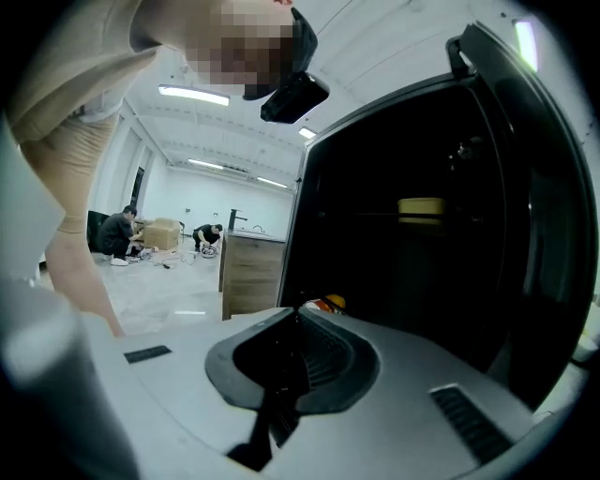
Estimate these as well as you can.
the point at <220, 123> camera depth: 7.2 ft
the point at <247, 112> distance to camera: 6.3 ft
the point at <274, 129> z distance from camera: 7.8 ft
the point at <274, 129> / the point at <220, 123> distance: 3.7 ft
